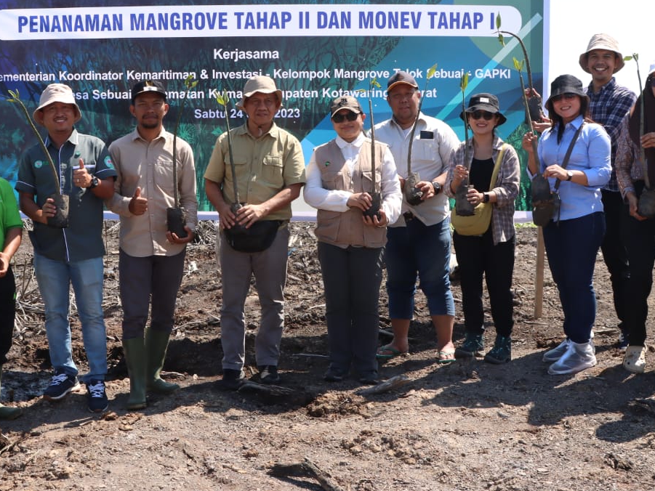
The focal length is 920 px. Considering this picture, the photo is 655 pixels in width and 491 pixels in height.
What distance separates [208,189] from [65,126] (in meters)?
0.89

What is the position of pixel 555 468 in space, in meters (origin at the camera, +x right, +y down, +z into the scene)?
(1.05, 1.03, 4.31)

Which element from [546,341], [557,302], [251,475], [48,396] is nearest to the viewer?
[251,475]

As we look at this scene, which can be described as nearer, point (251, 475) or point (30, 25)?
point (251, 475)

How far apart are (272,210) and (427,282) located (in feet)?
3.99

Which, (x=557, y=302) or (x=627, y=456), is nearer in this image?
(x=627, y=456)

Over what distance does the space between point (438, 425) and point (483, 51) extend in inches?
126

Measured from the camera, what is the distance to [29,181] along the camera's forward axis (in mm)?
5204

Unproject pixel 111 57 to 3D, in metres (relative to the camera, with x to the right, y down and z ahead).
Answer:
(-1.61, -1.41, 6.79)

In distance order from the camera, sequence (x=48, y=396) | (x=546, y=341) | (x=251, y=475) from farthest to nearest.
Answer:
(x=546, y=341) → (x=48, y=396) → (x=251, y=475)

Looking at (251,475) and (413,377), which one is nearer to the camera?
(251,475)

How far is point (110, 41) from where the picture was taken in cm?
679

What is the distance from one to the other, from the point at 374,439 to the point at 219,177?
180 centimetres

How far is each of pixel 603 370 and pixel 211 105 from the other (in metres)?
3.37

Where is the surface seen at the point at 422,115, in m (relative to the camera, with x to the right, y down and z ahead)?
(0.61, -0.84, 5.96)

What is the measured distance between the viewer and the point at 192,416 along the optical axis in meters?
5.05

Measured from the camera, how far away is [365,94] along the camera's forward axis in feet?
22.6

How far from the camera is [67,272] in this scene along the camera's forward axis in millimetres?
5339

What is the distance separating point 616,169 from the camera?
5564 millimetres

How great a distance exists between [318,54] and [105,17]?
1611 mm

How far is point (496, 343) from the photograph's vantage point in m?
6.07

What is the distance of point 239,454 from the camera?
4545 mm

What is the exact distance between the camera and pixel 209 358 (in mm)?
6559
